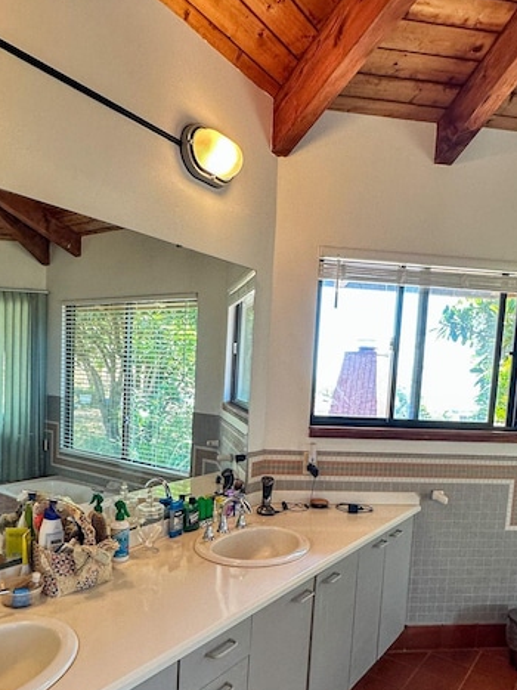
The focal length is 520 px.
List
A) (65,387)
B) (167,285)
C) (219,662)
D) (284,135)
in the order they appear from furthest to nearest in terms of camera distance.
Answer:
1. (284,135)
2. (167,285)
3. (65,387)
4. (219,662)

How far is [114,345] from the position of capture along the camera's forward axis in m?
1.72

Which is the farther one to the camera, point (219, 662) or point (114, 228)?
point (114, 228)

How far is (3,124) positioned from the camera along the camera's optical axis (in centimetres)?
134

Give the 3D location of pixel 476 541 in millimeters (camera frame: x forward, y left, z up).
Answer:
(2709, -1160, -1069)

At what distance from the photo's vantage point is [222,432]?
2176 millimetres

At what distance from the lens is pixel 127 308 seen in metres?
1.77

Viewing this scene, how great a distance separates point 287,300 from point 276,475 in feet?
2.80

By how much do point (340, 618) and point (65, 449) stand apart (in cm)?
121

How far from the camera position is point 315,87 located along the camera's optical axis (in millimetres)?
2265

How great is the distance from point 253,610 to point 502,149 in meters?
2.56

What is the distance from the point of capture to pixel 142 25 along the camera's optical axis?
1807 millimetres

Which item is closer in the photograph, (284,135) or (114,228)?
(114,228)

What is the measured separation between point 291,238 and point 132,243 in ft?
3.30

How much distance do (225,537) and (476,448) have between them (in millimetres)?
1520

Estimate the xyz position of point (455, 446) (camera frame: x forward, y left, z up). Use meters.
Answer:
(2.71, -1.02, -0.55)

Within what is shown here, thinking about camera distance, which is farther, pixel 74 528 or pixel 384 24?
pixel 384 24

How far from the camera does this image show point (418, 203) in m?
2.74

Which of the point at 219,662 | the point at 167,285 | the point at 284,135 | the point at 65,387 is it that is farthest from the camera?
the point at 284,135

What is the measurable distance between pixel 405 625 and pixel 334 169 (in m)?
2.36

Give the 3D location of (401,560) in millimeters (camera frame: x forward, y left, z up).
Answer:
(2388, -677, -1045)

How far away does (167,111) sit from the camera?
1.91 metres

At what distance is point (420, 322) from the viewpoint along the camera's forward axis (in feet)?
9.20
